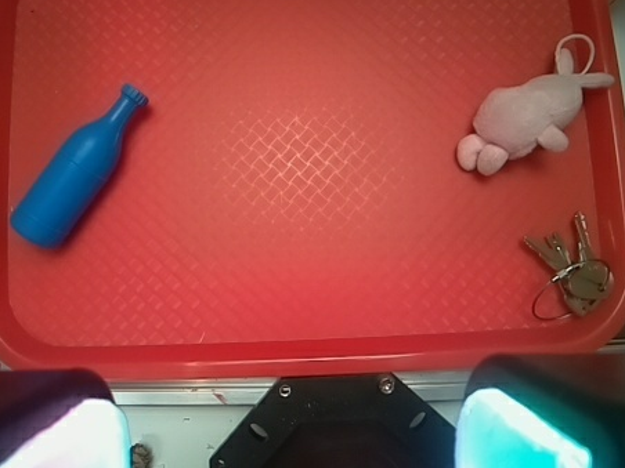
Operator: how far is pixel (602, 133) from the pink plush toy @ (527, 115) in real life
In centimetres, please.
Robot: 6.7 cm
Operator: Along the viewing direction, how far away is the pink plush toy @ (527, 115), in centimetres?
Robot: 26.7 cm
Operator: The blue plastic bottle @ (72, 171) — depth, in centimetres?
Robot: 25.9 cm
Operator: Can you tell how far pixel (603, 320) is from the camera, in centimetres?
Robot: 27.4 cm
Operator: How far does the camera sit from the red tray @ (300, 195), in centimetres?
Robot: 28.7 cm
Operator: How much distance separates the camera from the silver keys @ (568, 268), in centimetres?
Robot: 28.4 cm
